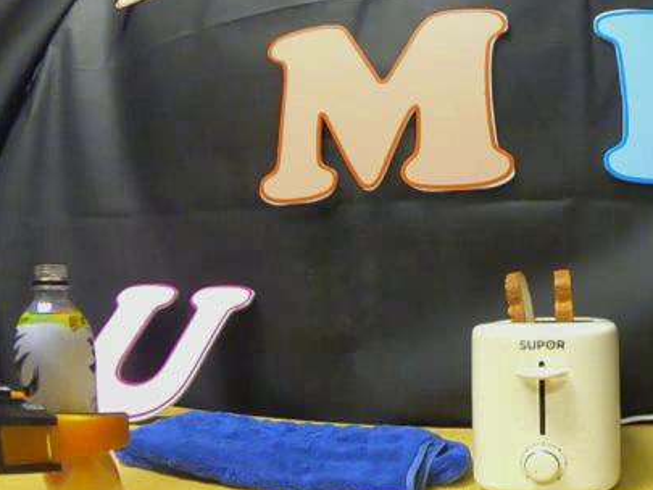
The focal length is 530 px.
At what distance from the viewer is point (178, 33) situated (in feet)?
3.434

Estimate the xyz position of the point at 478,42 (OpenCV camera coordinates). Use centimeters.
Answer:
(20.5, -36.2, 72.6)

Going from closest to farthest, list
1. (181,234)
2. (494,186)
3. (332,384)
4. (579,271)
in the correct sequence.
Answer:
(579,271)
(494,186)
(332,384)
(181,234)

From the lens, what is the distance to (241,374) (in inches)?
35.38

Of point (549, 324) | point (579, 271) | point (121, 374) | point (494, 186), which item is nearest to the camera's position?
point (549, 324)

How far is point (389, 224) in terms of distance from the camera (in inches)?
30.46

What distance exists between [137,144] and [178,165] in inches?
6.12

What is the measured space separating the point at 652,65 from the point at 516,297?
0.473 m

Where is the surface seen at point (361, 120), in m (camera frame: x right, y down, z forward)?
(0.045, -0.220, 0.792)

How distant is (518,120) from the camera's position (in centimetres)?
69.5

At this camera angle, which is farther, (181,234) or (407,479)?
(181,234)

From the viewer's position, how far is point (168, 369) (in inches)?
32.84

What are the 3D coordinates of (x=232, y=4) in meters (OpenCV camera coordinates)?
(-0.249, -0.562, 0.983)

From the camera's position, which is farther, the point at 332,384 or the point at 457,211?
the point at 332,384

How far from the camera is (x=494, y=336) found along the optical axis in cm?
41.7

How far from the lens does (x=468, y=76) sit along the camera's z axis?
0.727 metres

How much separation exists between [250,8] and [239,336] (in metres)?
0.708

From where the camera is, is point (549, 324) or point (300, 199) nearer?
point (549, 324)

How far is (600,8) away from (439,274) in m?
0.544

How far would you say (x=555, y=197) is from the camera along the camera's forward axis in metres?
0.666

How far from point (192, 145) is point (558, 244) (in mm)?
708

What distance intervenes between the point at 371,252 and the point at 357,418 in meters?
0.305

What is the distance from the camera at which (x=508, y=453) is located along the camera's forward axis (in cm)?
39.2
